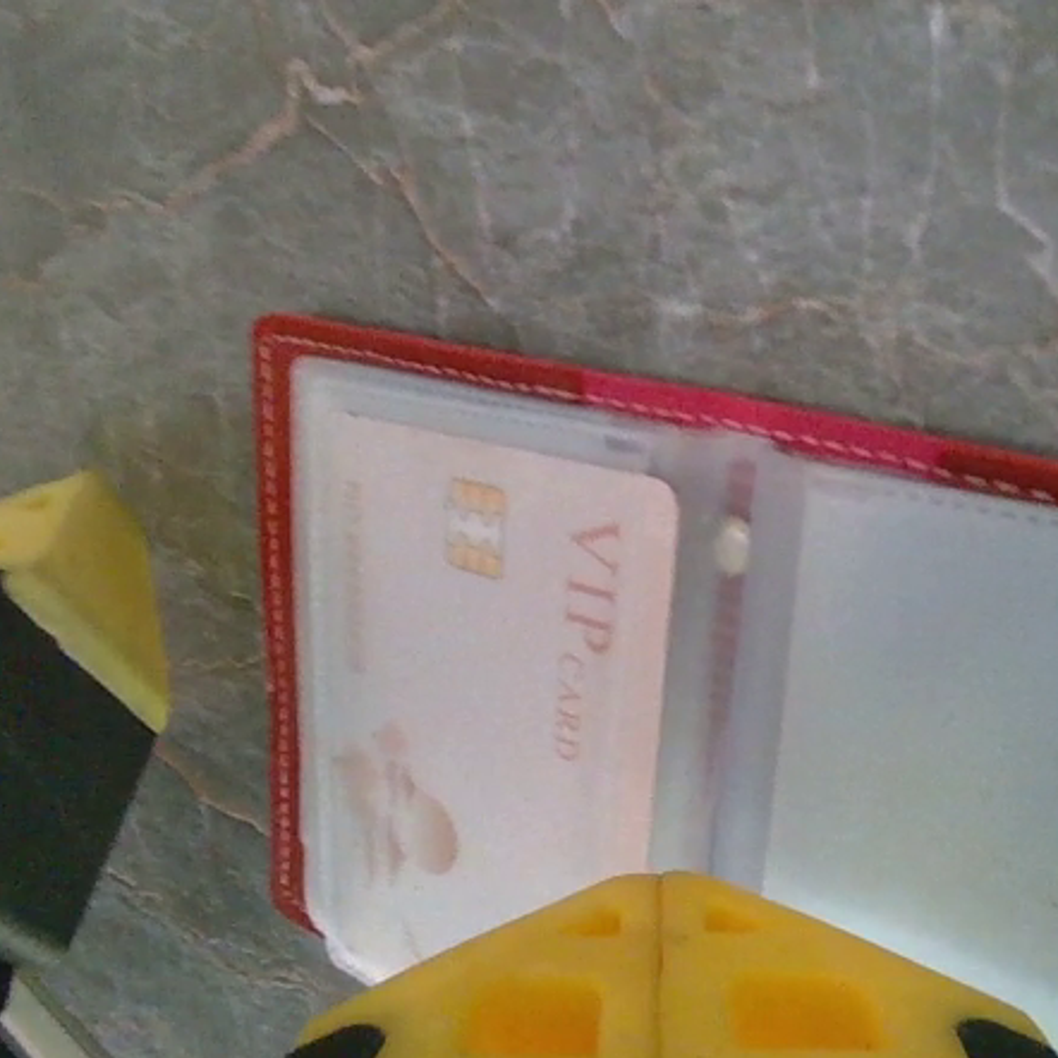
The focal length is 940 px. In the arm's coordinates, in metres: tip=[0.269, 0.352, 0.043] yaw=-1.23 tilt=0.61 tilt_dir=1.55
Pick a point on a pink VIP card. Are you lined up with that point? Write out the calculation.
Pink VIP card: at (491, 587)
Where the gripper would land if it went straight down: (767, 825)
Gap right in the picture ≈ -0.040 m
Gap up in the picture ≈ 0.024 m
Picture right, in the arm's axes = (cos(yaw), sin(yaw)) = (cos(-1.23), sin(-1.23)) = (0.334, -0.942)
Picture up, in the arm's axes = (-sin(yaw), cos(yaw)) = (0.942, 0.334)
Move = gap right × picture right + gap up × picture up = -0.040 × (0.334, -0.942) + 0.024 × (0.942, 0.334) = (0.009, 0.046) m
Goal = tip + move = (0.269, 0.352) + (0.009, 0.046) = (0.278, 0.398) m
Distance to move = √(0.009² + 0.046²) = 0.047 m
Lined up (within 0.02 m)? 0.047 ≥ 0.02, so no
